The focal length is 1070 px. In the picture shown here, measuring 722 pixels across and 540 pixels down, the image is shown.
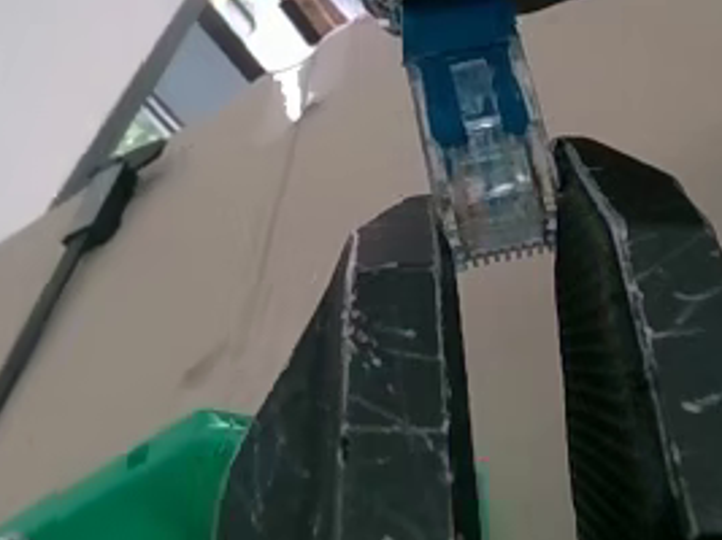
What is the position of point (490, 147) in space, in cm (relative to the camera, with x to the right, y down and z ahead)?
(1.2, -1.1, 9.5)

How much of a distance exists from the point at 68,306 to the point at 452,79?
510mm

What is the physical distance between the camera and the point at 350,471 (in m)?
0.06

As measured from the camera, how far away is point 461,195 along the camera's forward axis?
0.310 feet

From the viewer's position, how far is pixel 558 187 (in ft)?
0.30

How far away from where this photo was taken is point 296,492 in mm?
65

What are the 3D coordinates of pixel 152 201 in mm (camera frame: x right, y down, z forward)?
(-120, -41, 625)

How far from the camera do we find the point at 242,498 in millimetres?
66

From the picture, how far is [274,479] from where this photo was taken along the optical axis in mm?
66

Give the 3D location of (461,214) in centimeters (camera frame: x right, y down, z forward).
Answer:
(0.9, -0.5, 9.4)

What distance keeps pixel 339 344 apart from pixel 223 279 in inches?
15.91

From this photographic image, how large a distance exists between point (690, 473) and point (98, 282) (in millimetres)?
541

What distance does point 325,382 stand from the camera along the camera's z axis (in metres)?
0.07

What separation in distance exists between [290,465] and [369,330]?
0.035ft

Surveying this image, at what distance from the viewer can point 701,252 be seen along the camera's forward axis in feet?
0.24

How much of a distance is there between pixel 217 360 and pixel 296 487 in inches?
13.98

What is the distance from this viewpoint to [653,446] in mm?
62

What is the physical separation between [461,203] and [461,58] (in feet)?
0.05
